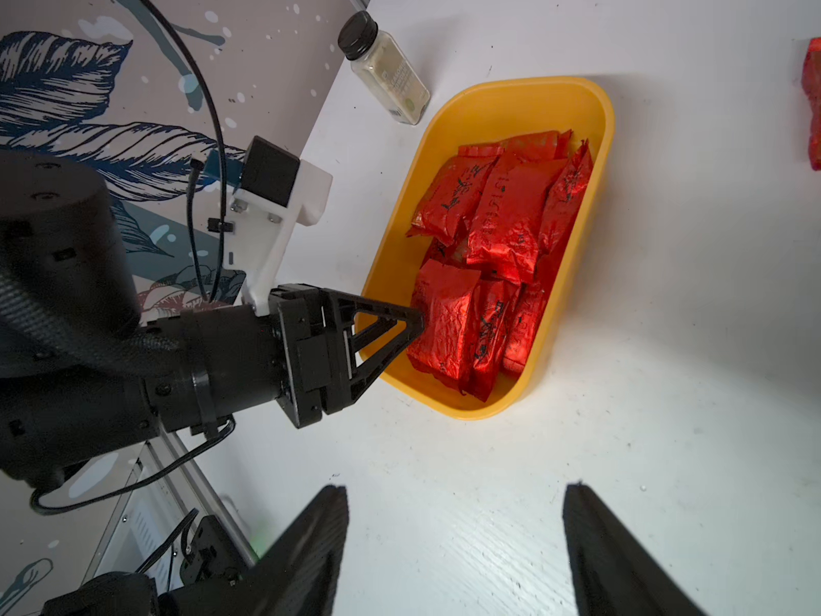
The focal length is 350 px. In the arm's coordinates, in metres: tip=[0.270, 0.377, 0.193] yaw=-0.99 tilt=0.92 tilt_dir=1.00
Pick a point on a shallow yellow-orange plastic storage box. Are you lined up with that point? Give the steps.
Shallow yellow-orange plastic storage box: at (500, 110)
Where the gripper would land, going straight down: (574, 466)
Gap right in the picture: about -0.022 m
Gap up in the picture: about 0.263 m
Picture right, in the arm's axes = (cos(yaw), sin(yaw)) = (cos(-0.99), sin(-0.99)) = (0.549, -0.836)
Picture up, in the arm's axes = (-sin(yaw), cos(yaw)) = (0.836, 0.549)
Move = gap right * picture right + gap up * picture up = -0.022 * (0.549, -0.836) + 0.263 * (0.836, 0.549) = (0.208, 0.163) m
Goal = tip + move = (0.270, 0.377) + (0.208, 0.163) = (0.478, 0.540) m
Distance to move = sqrt(0.208^2 + 0.163^2) = 0.264 m
Lined up (within 0.02 m)? 0.264 >= 0.02, so no
